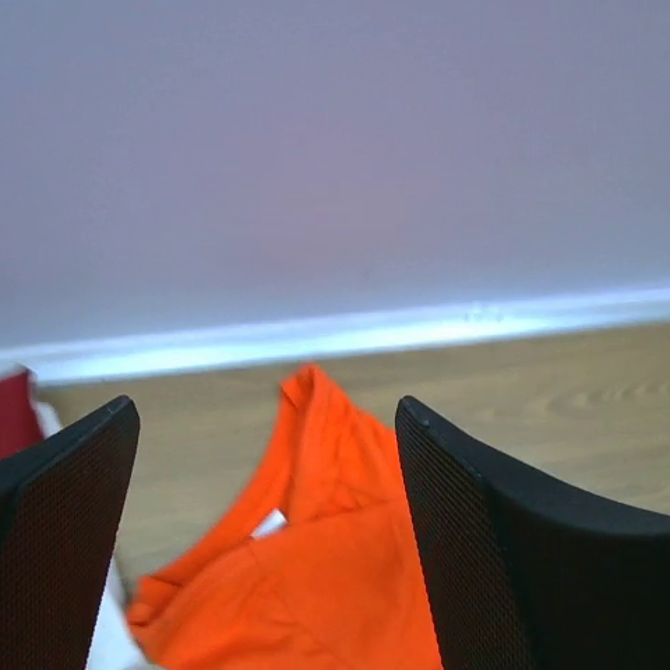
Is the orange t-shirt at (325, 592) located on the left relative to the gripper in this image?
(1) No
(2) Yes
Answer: 1
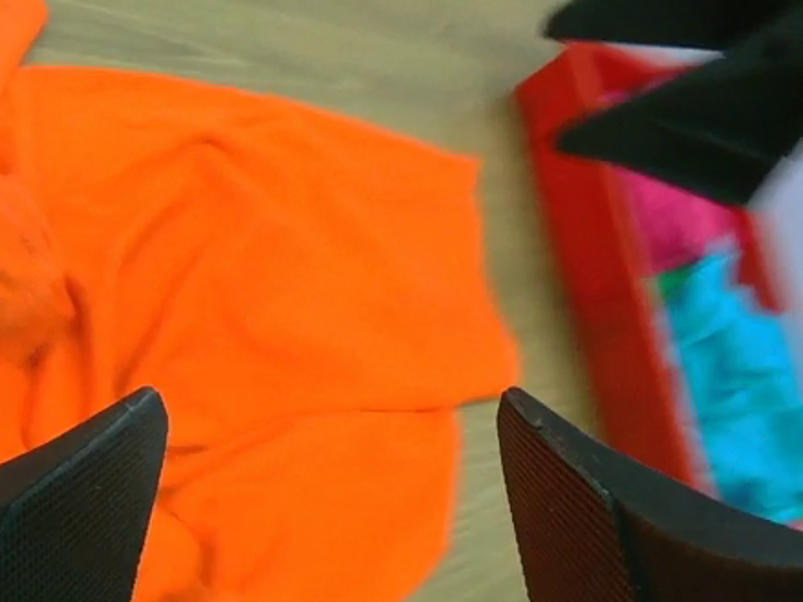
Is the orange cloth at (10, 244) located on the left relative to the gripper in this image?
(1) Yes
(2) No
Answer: 1
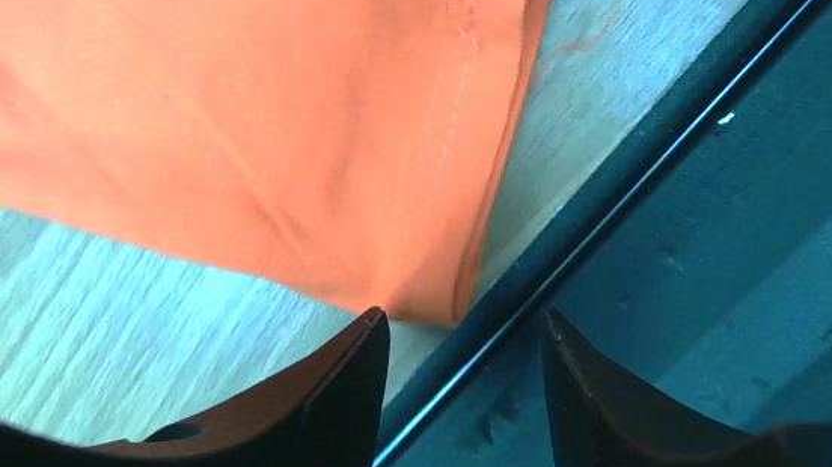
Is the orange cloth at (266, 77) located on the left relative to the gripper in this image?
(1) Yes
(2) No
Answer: 1
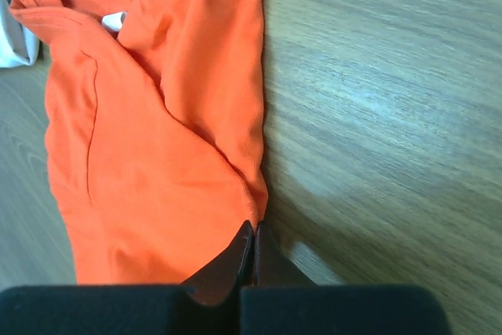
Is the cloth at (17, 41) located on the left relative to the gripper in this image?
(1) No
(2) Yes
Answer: 2
